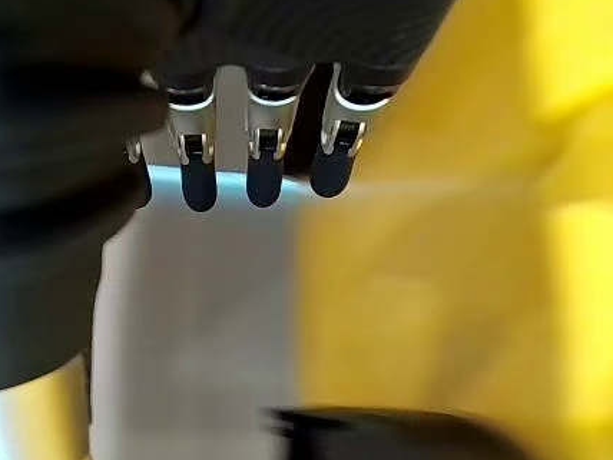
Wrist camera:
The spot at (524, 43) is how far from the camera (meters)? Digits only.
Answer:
0.236
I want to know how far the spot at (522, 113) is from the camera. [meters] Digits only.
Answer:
0.236
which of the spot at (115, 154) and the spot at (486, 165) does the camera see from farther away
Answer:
spot at (486, 165)
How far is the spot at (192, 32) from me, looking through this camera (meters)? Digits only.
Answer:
0.073
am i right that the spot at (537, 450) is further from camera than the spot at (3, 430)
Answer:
yes
